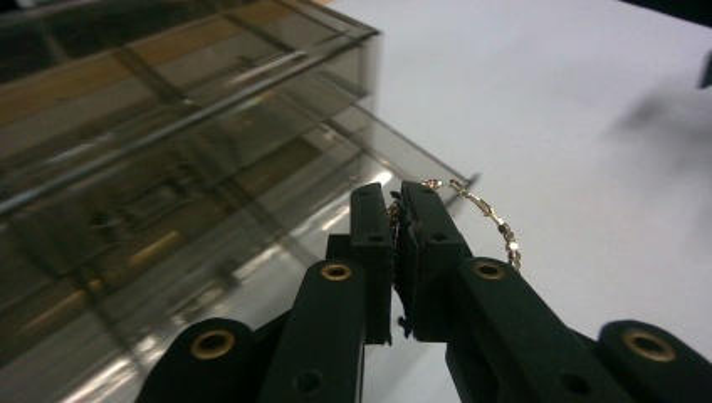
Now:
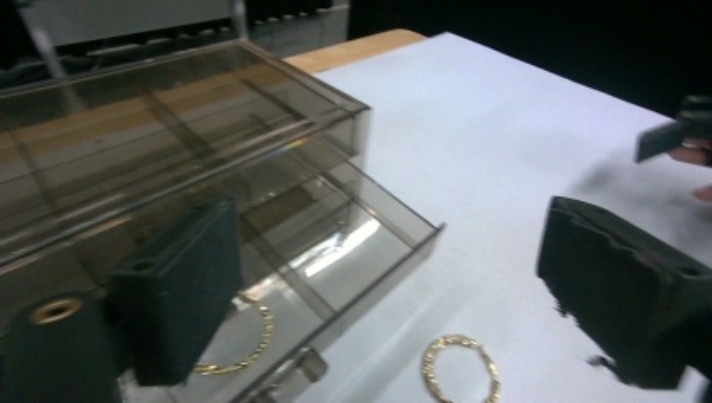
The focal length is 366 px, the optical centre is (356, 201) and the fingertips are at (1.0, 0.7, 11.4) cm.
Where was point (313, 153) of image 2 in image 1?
[311, 96]
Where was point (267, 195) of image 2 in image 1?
[261, 151]
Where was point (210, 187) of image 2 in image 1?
[187, 141]
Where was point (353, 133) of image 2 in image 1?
[360, 68]
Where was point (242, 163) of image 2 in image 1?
[222, 110]
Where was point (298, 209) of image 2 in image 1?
[299, 165]
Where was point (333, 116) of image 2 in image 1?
[333, 46]
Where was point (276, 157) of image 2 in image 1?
[265, 102]
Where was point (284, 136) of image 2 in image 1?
[270, 74]
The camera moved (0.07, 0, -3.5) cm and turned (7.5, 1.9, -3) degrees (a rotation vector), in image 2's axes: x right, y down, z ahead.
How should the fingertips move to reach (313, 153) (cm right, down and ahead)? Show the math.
In image 1: (311, 96)
Lens distortion: small
With the camera's turn undone = (311, 96) rotated by (-7.5, -1.9, 3) degrees = (304, 143)
Shift in y = 143 − 153 = -10 px
Pixels from centre = 143 − 201 = -58 px
Depth = (focal length × move down − pixels from centre × move ahead) ÷ shift = (366 × 0 − (-58) × (-3.5)) ÷ (-10) = (0 − 203) ÷ (-10) = -203 ÷ (-10) = 20.3 cm
Right of the camera = (x − centre x) × depth ÷ focal length = (313 − 356) × 20.3 ÷ 366 = -2.4 cm
Down from the camera = (y − centre y) × depth ÷ focal length = (153 − 201) × 20.3 ÷ 366 = -2.7 cm
From the fingertips = (right, down, depth) − fingertips = (-2.4, -2.7, 20.3) − (1.0, 0.7, 11.4) = (-3.4, -3.4, 8.9) cm
Between the fingers? no
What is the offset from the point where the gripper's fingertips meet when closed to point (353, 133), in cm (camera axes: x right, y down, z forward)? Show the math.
In image 1: (360, 68)
Lens distortion: small
With the camera's turn undone = (360, 68) rotated by (-7.5, -1.9, 3) degrees = (353, 120)
Shift in y = 120 − 133 = -13 px
Pixels from centre = 120 − 201 = -81 px
Depth = (focal length × move down − pixels from centre × move ahead) ÷ shift = (366 × 0 − (-81) × (-3.5)) ÷ (-13) = (0 − 283.5) ÷ (-13) = -283.5 ÷ (-13) = 21.8 cm
Right of the camera = (x − centre x) × depth ÷ focal length = (353 − 356) × 21.8 ÷ 366 = -0.2 cm
Down from the camera = (y − centre y) × depth ÷ focal length = (133 − 201) × 21.8 ÷ 366 = -4.1 cm
From the fingertips = (right, down, depth) − fingertips = (-0.2, -4.1, 21.8) − (1.0, 0.7, 11.4) = (-1.2, -4.8, 10.4) cm
Between the fingers? no
